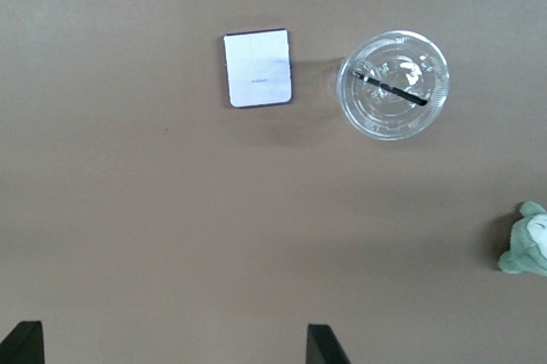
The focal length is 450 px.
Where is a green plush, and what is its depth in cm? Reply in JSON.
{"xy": [545, 237], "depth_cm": 51.0}
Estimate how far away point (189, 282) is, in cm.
61.2
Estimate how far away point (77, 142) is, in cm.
57.6
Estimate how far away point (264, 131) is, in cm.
56.1
